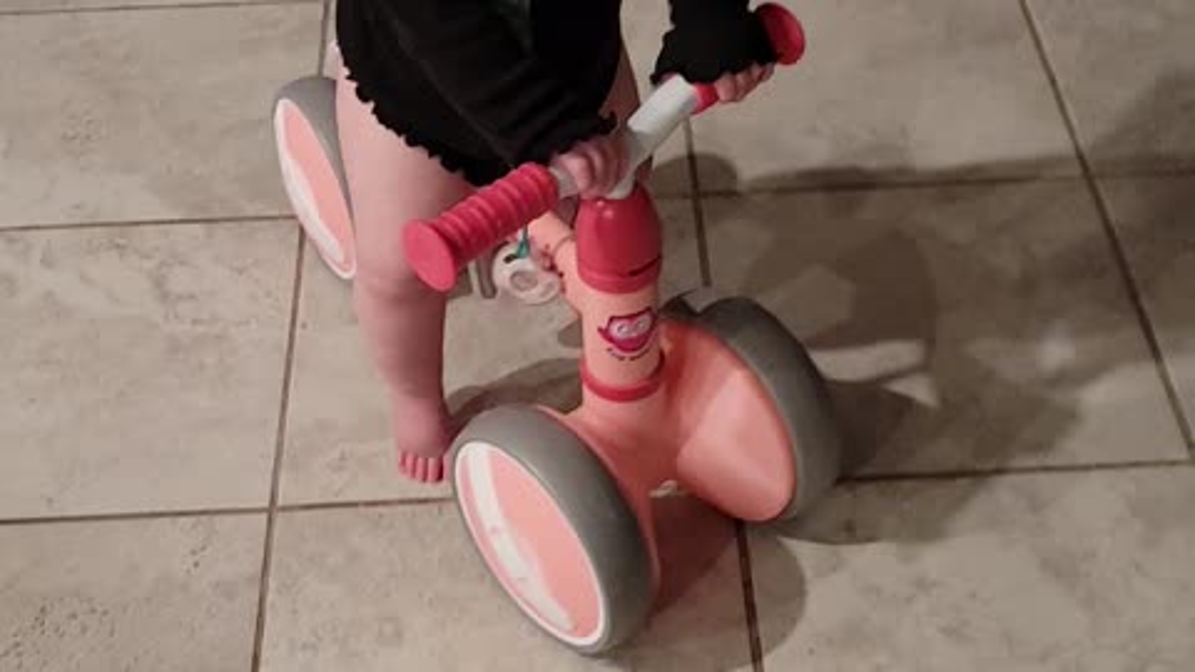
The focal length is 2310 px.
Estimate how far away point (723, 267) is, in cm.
158.5
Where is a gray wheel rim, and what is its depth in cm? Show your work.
Location: (578, 508)
Opposite edges: (509, 406), (646, 618)
Size in pixels = sqrt((646 - 509)^2 + (618 - 406)^2) = 252 px
Real size ≈ 14.0 cm
Distance = focal length * real size / size in pixels = 2310 * 14.0 / 252 = 128.3 cm
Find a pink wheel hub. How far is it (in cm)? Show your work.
Location: (531, 546)
Opposite edges: (464, 446), (593, 643)
Size in pixels = sqrt((593 - 464)^2 + (643 - 446)^2) = 235 px
Real size ≈ 13.5 cm
Distance = focal length * real size / size in pixels = 2310 * 13.5 / 235 = 132.7 cm
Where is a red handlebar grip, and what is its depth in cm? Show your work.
Location: (476, 225)
Opposite edges: (412, 267), (553, 177)
Size in pixels = sqrt((553 - 412)^2 + (267 - 177)^2) = 167 px
Real size ≈ 7.9 cm
Distance = focal length * real size / size in pixels = 2310 * 7.9 / 167 = 109.3 cm
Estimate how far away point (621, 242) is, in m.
1.214
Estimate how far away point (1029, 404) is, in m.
1.500
